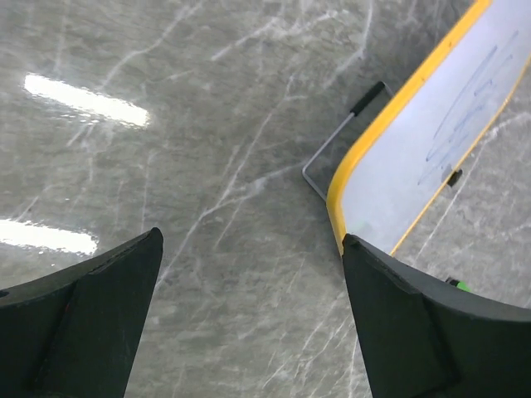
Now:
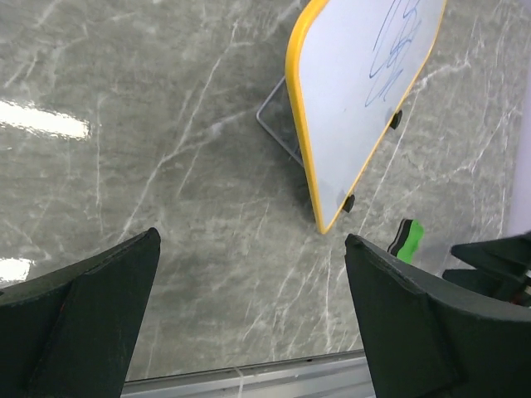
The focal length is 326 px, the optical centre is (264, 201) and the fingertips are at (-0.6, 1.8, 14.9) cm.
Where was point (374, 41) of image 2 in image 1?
[437, 128]
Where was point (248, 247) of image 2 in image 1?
[278, 300]
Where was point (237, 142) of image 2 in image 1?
[280, 197]
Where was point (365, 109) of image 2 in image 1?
[419, 185]
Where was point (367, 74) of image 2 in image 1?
[425, 158]
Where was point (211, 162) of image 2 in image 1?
[251, 217]
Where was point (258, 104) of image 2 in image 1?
[306, 159]
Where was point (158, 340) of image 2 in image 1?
[182, 381]
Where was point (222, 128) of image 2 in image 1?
[266, 183]
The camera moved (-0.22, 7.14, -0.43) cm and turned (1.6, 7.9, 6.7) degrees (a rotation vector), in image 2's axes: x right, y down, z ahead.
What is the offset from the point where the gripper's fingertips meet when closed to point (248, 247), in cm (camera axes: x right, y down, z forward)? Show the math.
Same point in image 1: (278, 300)
Lens distortion: small
Corrected for the turn = (278, 300) rotated by (-1.6, -7.9, -6.7) degrees = (245, 310)
Shift in y = 310 - 247 = 63 px
Pixels from centre = 310 - 201 = 109 px
Depth = (focal length × move down - pixels from centre × move ahead) / shift = (326 × 7.14 - 109 × (-0.43)) / 63 = (2327.64 - (-46.87)) / 63 = 2374.51 / 63 = 37.7 cm
Right of the camera = (x - centre x) × depth / focal length = (248 - 264) × 37.7 / 326 = -1.9 cm
Down from the camera = (y - centre y) × depth / focal length = (247 - 201) × 37.7 / 326 = 5.3 cm
From the fingertips = (right, down, depth) - fingertips = (-1.9, 5.3, 37.7) - (-0.6, 1.8, 14.9) = (-1.3, 3.5, 22.8) cm
Between the fingers? no
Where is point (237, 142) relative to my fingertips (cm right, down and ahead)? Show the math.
Same point in image 1: (280, 197)
Lens distortion: small
Corrected for the turn = (280, 197) rotated by (-1.6, -7.9, -6.7) degrees = (235, 207)
Shift in y = 207 - 142 = 65 px
Pixels from centre = 207 - 201 = 6 px
Depth = (focal length × move down - pixels from centre × move ahead) / shift = (326 × 7.14 - 6 × (-0.43)) / 65 = (2327.64 - (-2.58)) / 65 = 2330.22 / 65 = 35.8 cm
Right of the camera = (x - centre x) × depth / focal length = (237 - 264) × 35.8 / 326 = -3.0 cm
Down from the camera = (y - centre y) × depth / focal length = (142 - 201) × 35.8 / 326 = -6.5 cm
From the fingertips = (right, down, depth) - fingertips = (-3.0, -6.5, 35.8) - (-0.6, 1.8, 14.9) = (-2.4, -8.3, 20.9) cm
Between the fingers? no
